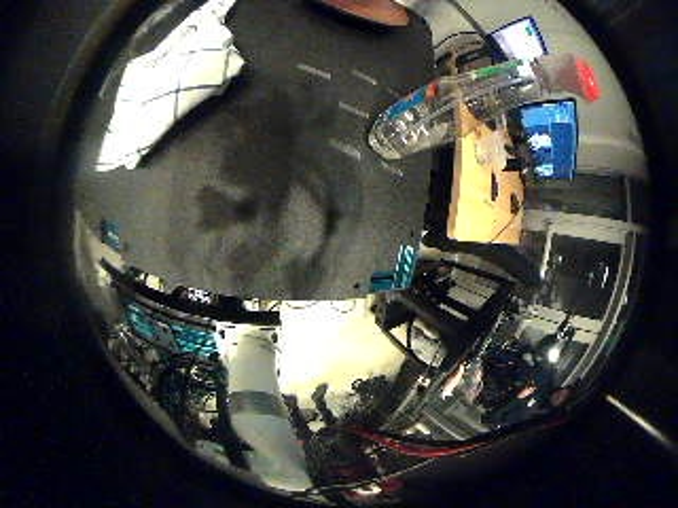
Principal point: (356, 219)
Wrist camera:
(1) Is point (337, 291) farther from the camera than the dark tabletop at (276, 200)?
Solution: yes
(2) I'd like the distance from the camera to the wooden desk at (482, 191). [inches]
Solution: 17.5 inches
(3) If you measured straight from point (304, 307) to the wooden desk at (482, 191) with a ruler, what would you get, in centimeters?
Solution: 129.8 centimeters
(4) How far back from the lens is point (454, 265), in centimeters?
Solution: 133.0 centimeters
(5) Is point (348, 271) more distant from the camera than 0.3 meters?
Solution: no
